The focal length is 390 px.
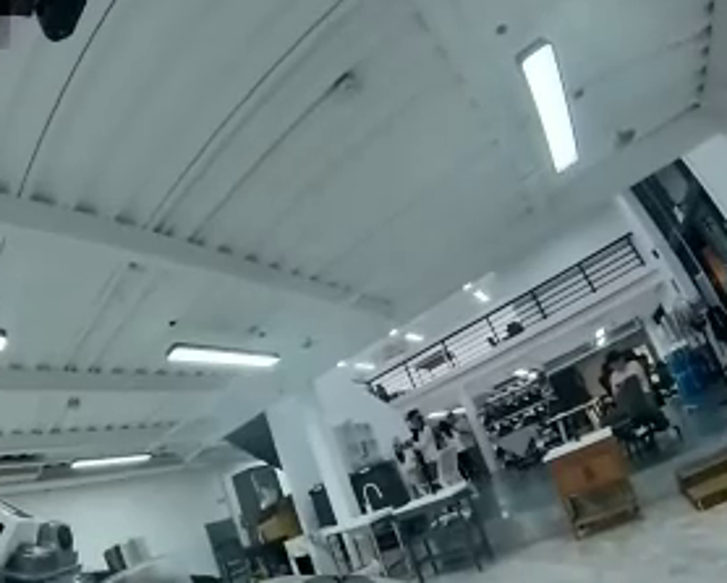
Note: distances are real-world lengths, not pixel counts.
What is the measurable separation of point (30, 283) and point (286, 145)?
6.047 ft

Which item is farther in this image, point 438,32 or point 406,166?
point 406,166

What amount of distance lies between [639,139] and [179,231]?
3.995 meters

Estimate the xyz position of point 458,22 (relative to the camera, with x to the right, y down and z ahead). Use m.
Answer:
(0.483, -1.377, 1.885)

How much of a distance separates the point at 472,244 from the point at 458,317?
1.996 m

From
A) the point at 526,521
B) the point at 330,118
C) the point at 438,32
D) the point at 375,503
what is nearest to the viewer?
the point at 438,32

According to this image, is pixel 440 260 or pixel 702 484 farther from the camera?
pixel 440 260

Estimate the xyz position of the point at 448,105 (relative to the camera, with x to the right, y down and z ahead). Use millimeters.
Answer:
(516, -1144, 2392)

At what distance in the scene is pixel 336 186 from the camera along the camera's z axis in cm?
265.5

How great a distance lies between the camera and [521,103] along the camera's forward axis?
2536 millimetres

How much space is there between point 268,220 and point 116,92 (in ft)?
4.237

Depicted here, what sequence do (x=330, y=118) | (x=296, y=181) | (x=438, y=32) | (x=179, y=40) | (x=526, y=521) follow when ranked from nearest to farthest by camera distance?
(x=179, y=40) < (x=438, y=32) < (x=330, y=118) < (x=296, y=181) < (x=526, y=521)

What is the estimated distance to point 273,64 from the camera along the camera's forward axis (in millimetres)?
1762

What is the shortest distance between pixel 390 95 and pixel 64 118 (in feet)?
5.352

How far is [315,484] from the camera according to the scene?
452.1 centimetres

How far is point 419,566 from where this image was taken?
10.873 feet

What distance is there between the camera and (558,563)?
240.7 centimetres

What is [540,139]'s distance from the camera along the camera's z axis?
9.630ft

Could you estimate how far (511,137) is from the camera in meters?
2.800

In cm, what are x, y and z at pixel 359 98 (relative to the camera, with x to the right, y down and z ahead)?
(-1.3, -105.1, 212.2)

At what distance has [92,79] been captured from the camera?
142.5cm

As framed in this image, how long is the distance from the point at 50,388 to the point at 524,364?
585.9cm

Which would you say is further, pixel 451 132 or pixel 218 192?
pixel 451 132
